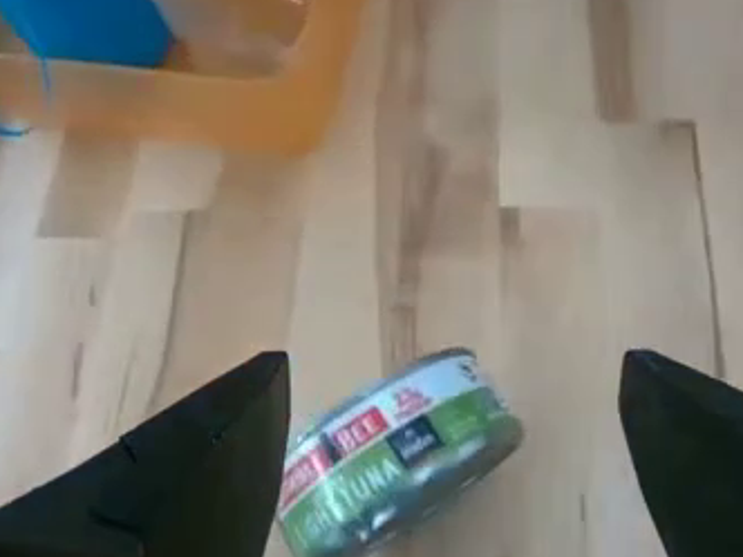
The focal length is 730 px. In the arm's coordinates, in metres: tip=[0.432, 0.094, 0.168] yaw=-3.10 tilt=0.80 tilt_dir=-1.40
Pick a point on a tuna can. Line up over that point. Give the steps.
Tuna can: at (392, 461)
Spot straight below the gripper: (481, 487)
Error right in the image ≈ -0.024 m
Error up in the image ≈ 0.003 m
Image right, in the arm's axes = (cos(yaw), sin(yaw)) = (cos(-3.10), sin(-3.10)) = (-0.999, -0.042)
Image up, in the arm's axes = (-sin(yaw), cos(yaw)) = (0.042, -0.999)
Move = error right × image right + error up × image up = -0.024 × (-0.999, -0.042) + 0.003 × (0.042, -0.999) = (0.024, -0.002) m
Goal = tip + move = (0.432, 0.094) + (0.024, -0.002) = (0.456, 0.092) m
Distance to move = √(0.024² + (-0.002)²) = 0.024 m
Already lined up (within 0.02 m)? 0.024 ≥ 0.02, so no
